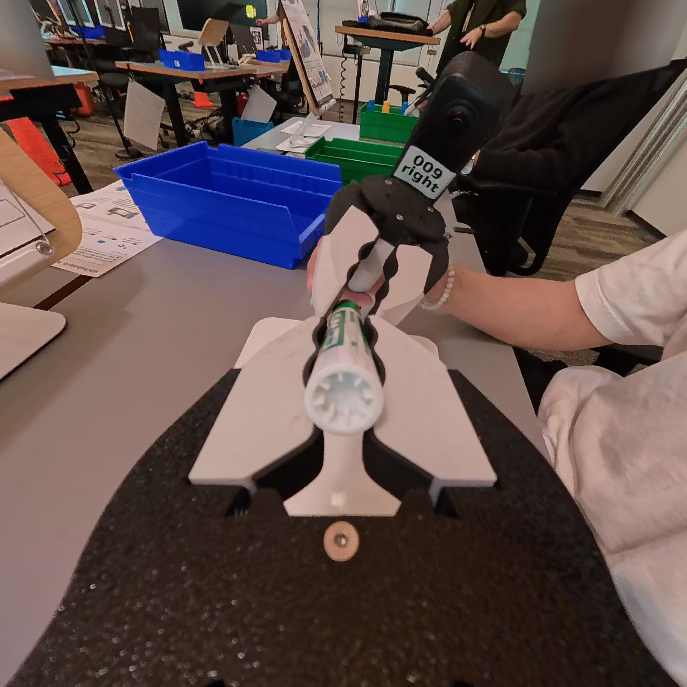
<question>Depth to the grey table near (x=167, y=316), please.</question>
<answer>14.4in</answer>
<question>For this image, is the loose paper near (x=107, y=230) less than 50in away from the camera? Return a boolean.</question>
<answer>True</answer>
<question>How far is the blue bin near (x=230, y=200) from me, looking through this camera?</question>
<answer>15.5in</answer>
<question>Check whether the distance from the camera to the green whiteboard marker near (x=344, y=356) exceeds 2in. Return a boolean.</question>
<answer>True</answer>
<question>What distance separates point (x=255, y=9) from the camera?</question>
<answer>169.5in</answer>
<question>What distance is point (x=94, y=165) from the camera at?</question>
<answer>107.6in</answer>
